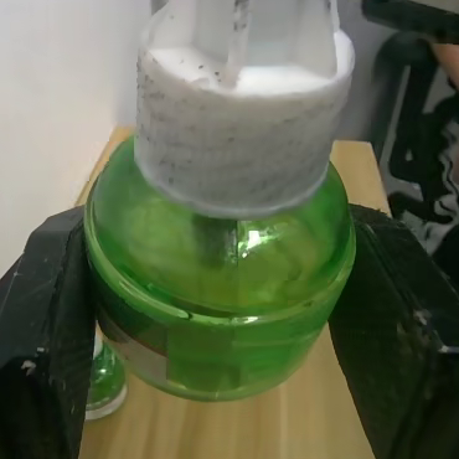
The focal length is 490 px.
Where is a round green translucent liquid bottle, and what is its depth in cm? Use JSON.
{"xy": [216, 305], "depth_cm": 6.4}
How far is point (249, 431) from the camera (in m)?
0.310
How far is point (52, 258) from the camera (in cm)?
7.0
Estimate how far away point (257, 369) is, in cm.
7.8
